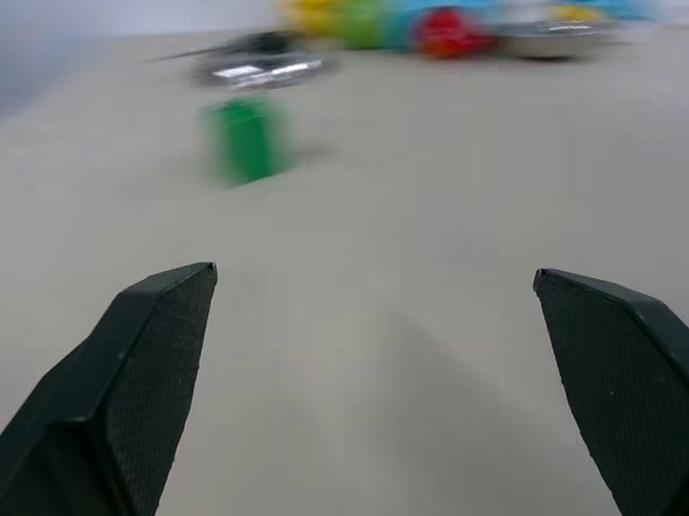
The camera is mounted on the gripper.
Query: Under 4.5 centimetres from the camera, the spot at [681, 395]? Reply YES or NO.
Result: NO
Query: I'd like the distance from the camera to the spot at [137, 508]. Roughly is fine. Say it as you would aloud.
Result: Six centimetres
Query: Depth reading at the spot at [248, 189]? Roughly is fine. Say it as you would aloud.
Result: Twenty-eight centimetres
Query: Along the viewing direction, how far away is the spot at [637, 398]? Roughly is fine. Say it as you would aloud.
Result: Seven centimetres
